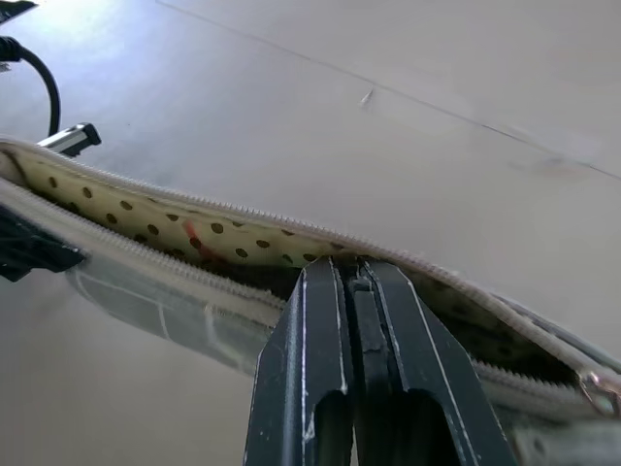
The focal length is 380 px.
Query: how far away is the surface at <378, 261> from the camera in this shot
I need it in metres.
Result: Its depth is about 0.087 m.
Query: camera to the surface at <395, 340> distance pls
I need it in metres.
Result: It's roughly 0.063 m from the lens.
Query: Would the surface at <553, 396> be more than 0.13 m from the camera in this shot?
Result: no
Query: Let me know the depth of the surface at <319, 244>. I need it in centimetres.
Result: Maybe 9.4 cm.
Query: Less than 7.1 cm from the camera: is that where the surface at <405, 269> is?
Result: no
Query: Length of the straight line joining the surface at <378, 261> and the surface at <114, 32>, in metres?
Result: I'd say 0.490 m.
